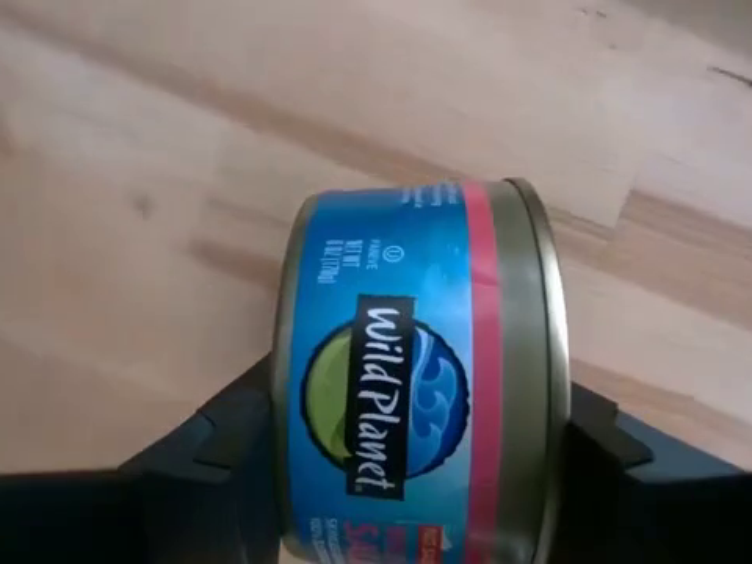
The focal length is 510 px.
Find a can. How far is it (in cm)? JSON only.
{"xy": [422, 370], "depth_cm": 7.2}
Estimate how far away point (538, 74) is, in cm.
15.4
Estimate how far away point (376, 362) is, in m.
0.073
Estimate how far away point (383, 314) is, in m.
0.074
